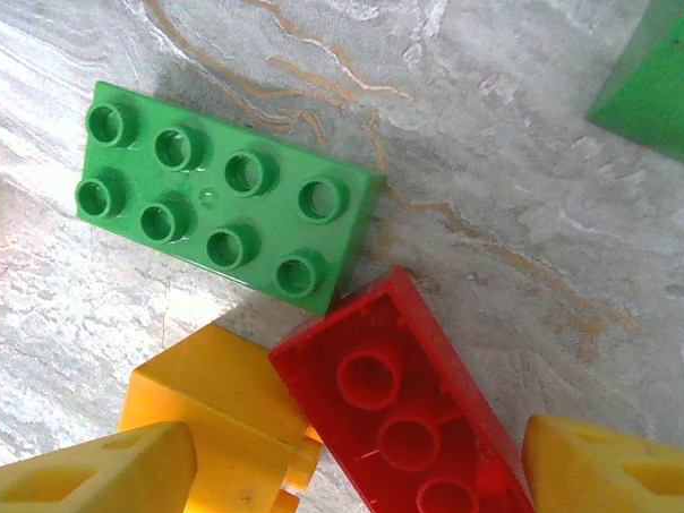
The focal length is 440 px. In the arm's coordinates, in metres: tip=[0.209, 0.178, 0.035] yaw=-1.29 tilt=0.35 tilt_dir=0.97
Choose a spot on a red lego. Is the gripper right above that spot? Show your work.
Red lego: at (376, 374)
Going straight down, the gripper lands at: (365, 422)
Offset right in the picture ~ 0.003 m
Offset up in the picture ~ 0.013 m
Picture right, in the arm's axes = (cos(yaw), sin(yaw)) = (cos(-1.29), sin(-1.29)) = (0.277, -0.961)
Picture up, in the arm's axes = (-sin(yaw), cos(yaw)) = (0.961, 0.277)
Move = offset right * picture right + offset up * picture up = 0.003 * (0.277, -0.961) + 0.013 * (0.961, 0.277) = (0.013, 0.001) m
Target = tip + move = (0.209, 0.178) + (0.013, 0.001) = (0.222, 0.179) m
Distance to move = sqrt(0.013**2 + 0.001**2) = 0.013 m
Lined up (within 0.02 m)? 0.013 < 0.02, so yes
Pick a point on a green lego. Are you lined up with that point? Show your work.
Green lego: at (267, 214)
Going straight down, the gripper lands at: (365, 422)
Offset right in the picture ~ -0.018 m
Offset up in the picture ~ 0.048 m
Picture right, in the arm's axes = (cos(yaw), sin(yaw)) = (cos(-1.29), sin(-1.29)) = (0.277, -0.961)
Picture up, in the arm's axes = (-sin(yaw), cos(yaw)) = (0.961, 0.277)
Move = offset right * picture right + offset up * picture up = -0.018 * (0.277, -0.961) + 0.048 * (0.961, 0.277) = (0.041, 0.031) m
Target = tip + move = (0.209, 0.178) + (0.041, 0.031) = (0.250, 0.209) m
Distance to move = sqrt(0.041**2 + 0.031**2) = 0.051 m
Lined up (within 0.02 m)? 0.051 >= 0.02, so no
